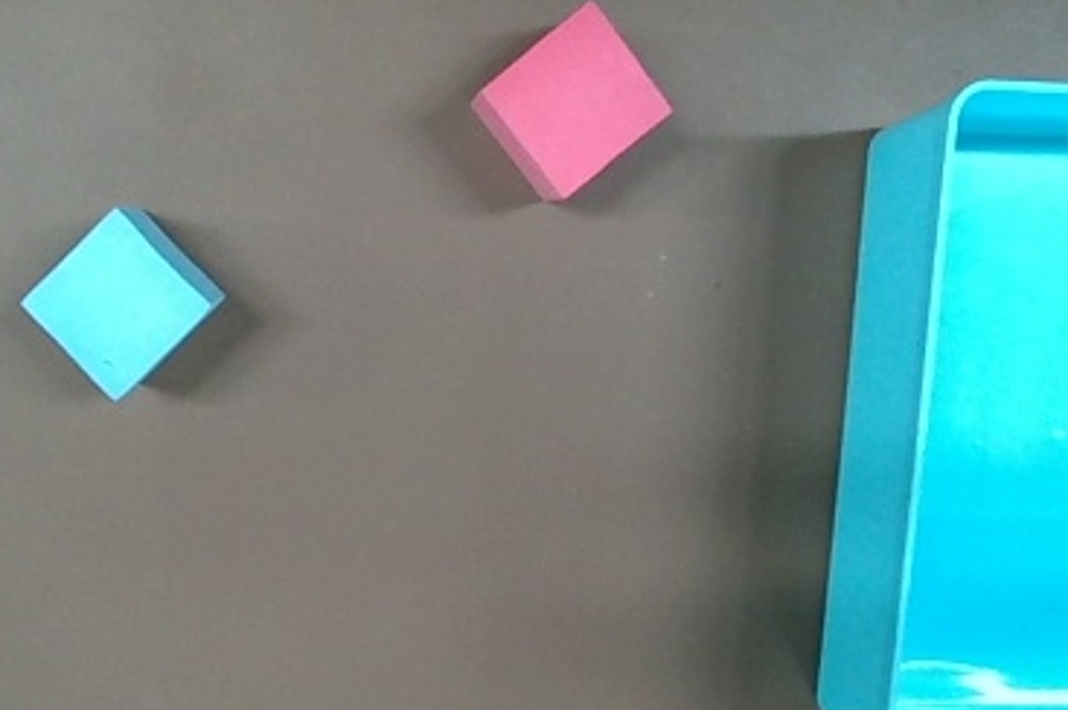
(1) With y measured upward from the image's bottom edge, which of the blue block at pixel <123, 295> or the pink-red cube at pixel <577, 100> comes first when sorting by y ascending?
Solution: the blue block
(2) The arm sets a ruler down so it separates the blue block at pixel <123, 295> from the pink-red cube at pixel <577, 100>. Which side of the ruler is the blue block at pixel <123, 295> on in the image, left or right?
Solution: left
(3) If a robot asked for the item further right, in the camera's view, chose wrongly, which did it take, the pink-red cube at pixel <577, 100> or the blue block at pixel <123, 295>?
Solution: the blue block
